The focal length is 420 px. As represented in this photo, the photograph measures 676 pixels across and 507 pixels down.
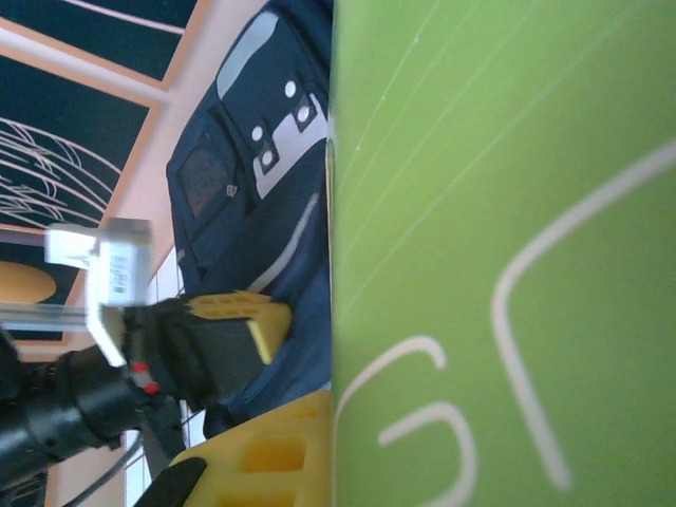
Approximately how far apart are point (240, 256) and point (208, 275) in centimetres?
7.0

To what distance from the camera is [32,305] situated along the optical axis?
2.759ft

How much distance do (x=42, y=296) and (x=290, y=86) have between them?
0.74 metres

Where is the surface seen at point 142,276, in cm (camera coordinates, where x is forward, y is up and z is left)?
(22.3, -1.0, 10.5)

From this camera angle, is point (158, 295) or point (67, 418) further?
point (158, 295)

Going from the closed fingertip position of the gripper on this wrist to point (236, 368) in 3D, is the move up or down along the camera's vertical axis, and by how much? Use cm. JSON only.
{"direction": "down", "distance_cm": 3.5}

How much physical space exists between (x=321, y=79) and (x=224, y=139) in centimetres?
16.1

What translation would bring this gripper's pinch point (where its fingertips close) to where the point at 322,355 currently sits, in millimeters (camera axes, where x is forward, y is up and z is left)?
(180, -29, 12)

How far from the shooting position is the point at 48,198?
62.2 centimetres

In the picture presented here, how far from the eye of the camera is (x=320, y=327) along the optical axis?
279 mm

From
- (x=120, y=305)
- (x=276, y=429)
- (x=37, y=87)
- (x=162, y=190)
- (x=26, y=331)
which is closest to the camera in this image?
(x=276, y=429)

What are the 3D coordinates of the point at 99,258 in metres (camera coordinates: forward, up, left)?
(0.214, 0.000, 0.123)

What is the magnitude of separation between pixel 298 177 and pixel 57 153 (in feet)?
1.37

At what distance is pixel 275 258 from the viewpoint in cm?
33.9

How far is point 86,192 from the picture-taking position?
63.1 cm

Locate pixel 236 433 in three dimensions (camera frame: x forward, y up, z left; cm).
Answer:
(7.0, -3.0, 1.7)

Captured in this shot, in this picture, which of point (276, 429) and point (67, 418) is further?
point (67, 418)

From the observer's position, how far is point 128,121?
1.786 feet

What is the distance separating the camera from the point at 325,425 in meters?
0.07

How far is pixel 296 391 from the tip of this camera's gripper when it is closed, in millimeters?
205

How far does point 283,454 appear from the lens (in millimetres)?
71

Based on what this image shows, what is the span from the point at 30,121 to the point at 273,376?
474mm

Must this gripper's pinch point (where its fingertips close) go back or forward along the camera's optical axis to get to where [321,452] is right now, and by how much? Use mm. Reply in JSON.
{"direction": "back", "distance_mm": 29}

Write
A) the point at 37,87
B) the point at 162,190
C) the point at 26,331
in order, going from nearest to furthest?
1. the point at 37,87
2. the point at 162,190
3. the point at 26,331

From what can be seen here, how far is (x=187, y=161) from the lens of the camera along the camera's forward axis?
0.51m

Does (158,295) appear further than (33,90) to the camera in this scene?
Yes

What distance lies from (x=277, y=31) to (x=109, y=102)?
26.9 centimetres
